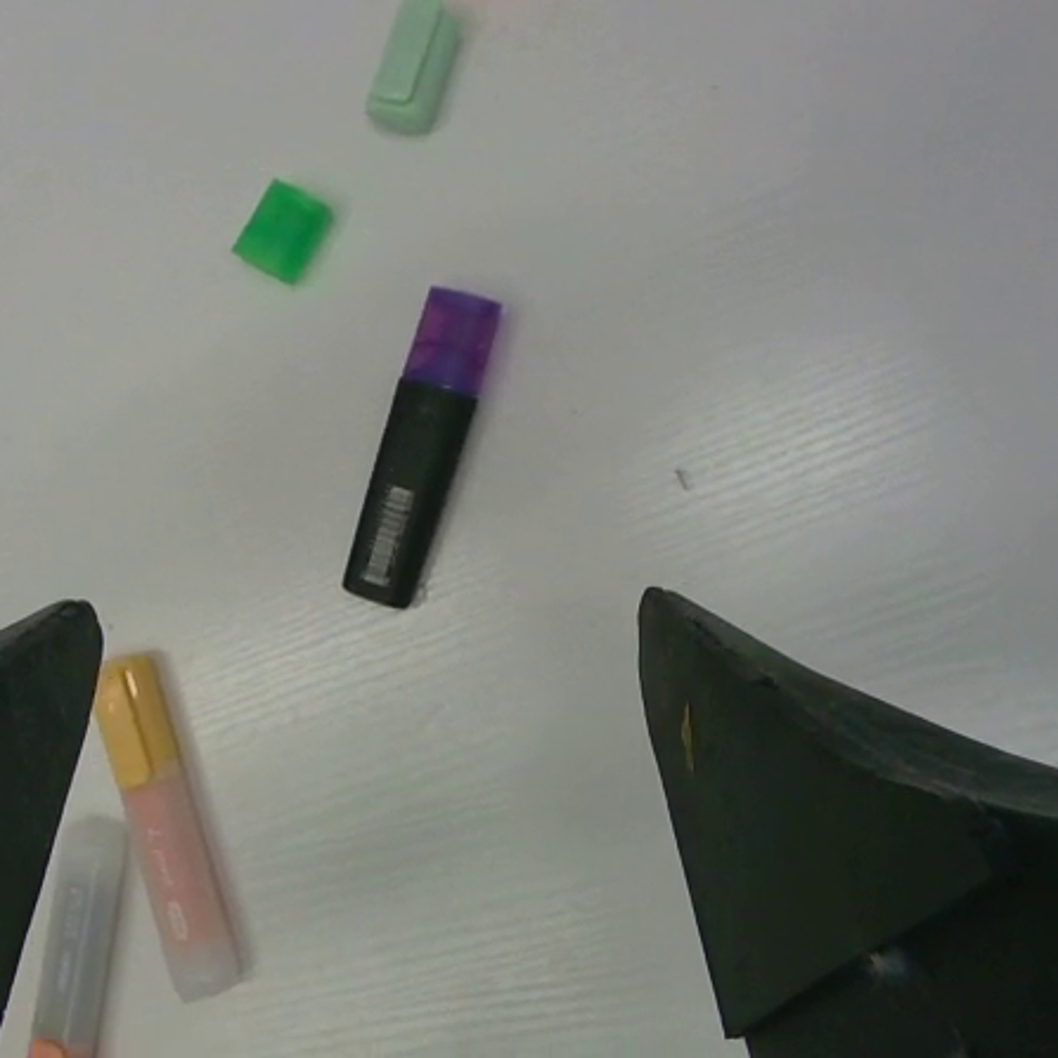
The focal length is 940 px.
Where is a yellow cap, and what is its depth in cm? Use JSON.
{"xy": [138, 732], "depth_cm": 31.9}
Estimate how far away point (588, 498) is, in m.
0.299
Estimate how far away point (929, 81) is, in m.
0.282
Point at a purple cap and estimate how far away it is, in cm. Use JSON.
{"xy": [457, 325], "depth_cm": 30.1}
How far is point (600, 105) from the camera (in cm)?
31.1
